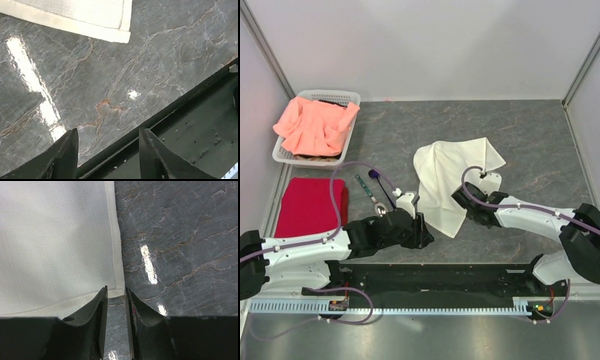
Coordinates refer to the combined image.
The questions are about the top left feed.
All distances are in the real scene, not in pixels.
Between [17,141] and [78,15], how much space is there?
10.8cm

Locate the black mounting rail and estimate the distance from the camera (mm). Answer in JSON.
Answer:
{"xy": [208, 102], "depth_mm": 316}

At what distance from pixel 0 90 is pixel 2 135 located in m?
0.032

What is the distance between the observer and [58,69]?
0.683ft

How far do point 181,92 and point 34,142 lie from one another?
0.165 metres

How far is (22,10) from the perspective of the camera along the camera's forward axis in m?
0.188

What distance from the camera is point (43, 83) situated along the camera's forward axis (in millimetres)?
202

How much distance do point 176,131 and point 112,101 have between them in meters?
0.092

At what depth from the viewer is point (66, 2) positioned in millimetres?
206

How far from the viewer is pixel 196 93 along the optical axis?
30.8 centimetres

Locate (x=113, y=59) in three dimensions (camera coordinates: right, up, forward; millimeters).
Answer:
(-6, 27, 236)

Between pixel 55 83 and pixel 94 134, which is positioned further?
pixel 94 134

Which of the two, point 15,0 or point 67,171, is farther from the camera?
point 15,0

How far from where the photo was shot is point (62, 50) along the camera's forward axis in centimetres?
20.8

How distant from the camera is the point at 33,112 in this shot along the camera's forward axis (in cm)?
20.0

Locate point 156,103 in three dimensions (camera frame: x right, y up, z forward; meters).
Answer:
(0.038, -0.014, 0.271)

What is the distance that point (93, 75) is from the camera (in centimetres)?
22.6

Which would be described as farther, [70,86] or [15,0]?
[70,86]
